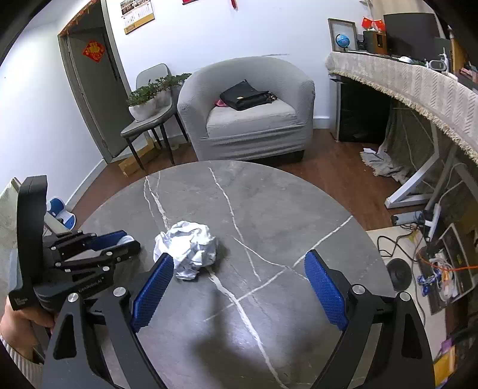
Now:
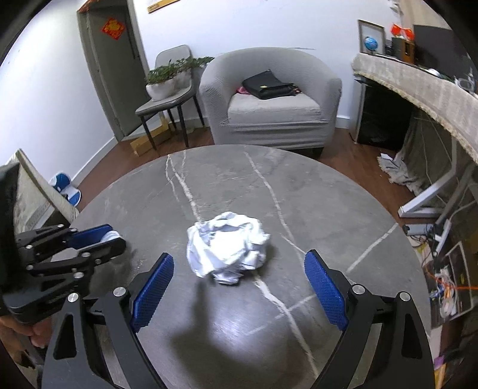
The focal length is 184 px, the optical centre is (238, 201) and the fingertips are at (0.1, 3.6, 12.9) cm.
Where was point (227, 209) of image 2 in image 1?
[187, 219]
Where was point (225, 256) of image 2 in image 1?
[177, 256]
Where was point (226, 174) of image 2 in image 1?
[192, 189]
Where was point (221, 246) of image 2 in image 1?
[175, 248]
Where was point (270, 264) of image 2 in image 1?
[223, 263]
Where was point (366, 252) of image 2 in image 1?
[314, 246]
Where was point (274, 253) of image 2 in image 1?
[226, 253]
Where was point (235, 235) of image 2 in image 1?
[185, 239]
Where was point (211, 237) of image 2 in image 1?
[170, 242]
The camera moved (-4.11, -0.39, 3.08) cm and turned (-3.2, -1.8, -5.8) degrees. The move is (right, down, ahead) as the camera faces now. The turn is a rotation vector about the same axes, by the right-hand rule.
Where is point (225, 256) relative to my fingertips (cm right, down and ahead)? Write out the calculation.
Match in image 1: (177, 256)
Lens distortion: too large to triangulate
Depth ≈ 11.5 cm
Right of the camera = (x - centre x) * depth / focal length = (225 - 238) * 11.5 / 184 = -0.8 cm
Down from the camera = (y - centre y) * depth / focal length = (256 - 201) * 11.5 / 184 = 3.4 cm
Offset = (right, down, depth) - fingertips = (-0.8, 3.4, 11.5) - (0.1, 3.6, 12.9) = (-0.9, -0.2, -1.4) cm
Would the fingertips close on that exact spot? yes
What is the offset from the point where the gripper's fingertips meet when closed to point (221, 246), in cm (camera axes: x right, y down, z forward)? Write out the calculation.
Match in image 1: (175, 248)
Lens distortion: too large to triangulate
Depth ≈ 12.0 cm
Right of the camera = (x - centre x) * depth / focal length = (221 - 238) * 12.0 / 184 = -1.1 cm
Down from the camera = (y - centre y) * depth / focal length = (246 - 201) * 12.0 / 184 = 2.9 cm
Offset = (right, down, depth) - fingertips = (-1.1, 2.9, 12.0) - (0.1, 3.6, 12.9) = (-1.2, -0.7, -0.9) cm
Would the fingertips close on that exact spot? yes
